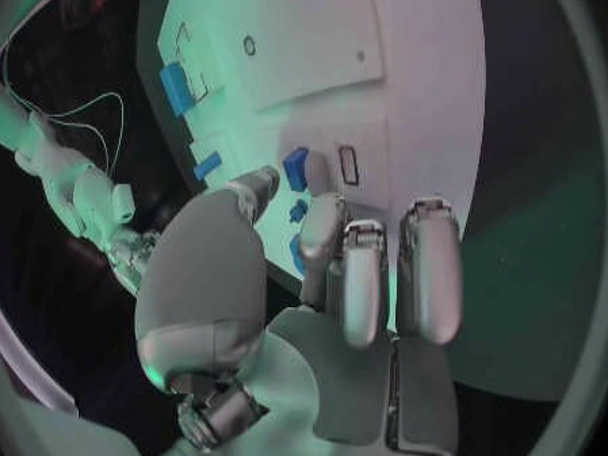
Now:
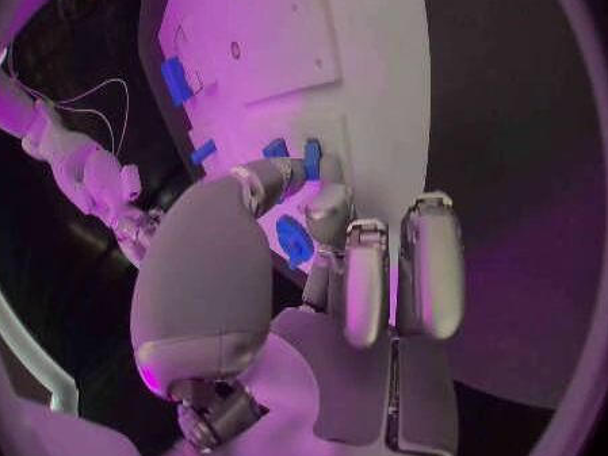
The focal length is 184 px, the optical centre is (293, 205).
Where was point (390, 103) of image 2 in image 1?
[441, 104]
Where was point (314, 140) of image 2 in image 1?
[348, 147]
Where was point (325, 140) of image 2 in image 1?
[361, 147]
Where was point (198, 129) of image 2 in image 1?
[200, 141]
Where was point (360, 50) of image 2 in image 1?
[408, 43]
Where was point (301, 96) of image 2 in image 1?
[331, 97]
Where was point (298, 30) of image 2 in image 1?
[333, 17]
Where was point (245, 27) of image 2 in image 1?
[263, 17]
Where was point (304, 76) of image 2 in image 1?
[339, 71]
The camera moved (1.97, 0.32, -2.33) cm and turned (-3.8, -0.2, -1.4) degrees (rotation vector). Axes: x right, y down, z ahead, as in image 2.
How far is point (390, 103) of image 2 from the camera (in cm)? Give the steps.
In image 1: (441, 104)
Lens distortion: too large to triangulate
Depth by eye ~ 8.8 cm
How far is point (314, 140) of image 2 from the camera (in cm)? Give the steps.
In image 1: (348, 147)
Lens distortion: too large to triangulate
Depth by eye ~ 13.0 cm
